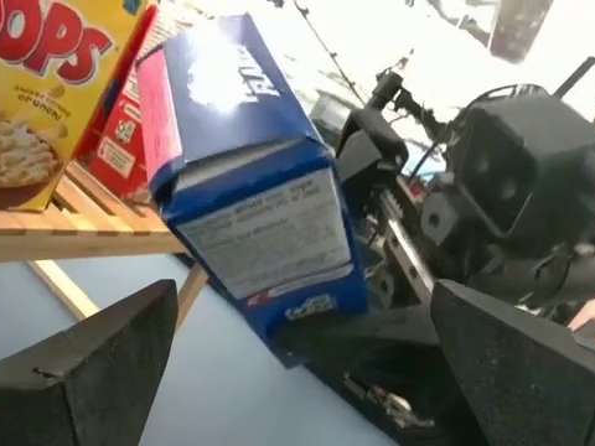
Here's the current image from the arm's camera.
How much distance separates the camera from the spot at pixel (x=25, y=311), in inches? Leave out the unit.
13.9

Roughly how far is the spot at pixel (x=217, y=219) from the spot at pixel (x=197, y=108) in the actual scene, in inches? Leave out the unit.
1.1

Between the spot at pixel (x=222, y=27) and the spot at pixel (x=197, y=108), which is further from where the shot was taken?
spot at pixel (x=222, y=27)

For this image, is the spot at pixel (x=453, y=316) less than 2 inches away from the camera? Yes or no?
No.

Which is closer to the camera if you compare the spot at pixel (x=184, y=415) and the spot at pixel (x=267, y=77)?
spot at pixel (x=267, y=77)

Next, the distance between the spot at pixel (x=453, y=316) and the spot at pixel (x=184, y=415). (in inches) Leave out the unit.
13.0

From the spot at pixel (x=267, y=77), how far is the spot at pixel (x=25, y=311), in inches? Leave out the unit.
14.7

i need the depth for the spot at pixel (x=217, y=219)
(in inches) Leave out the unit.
3.5

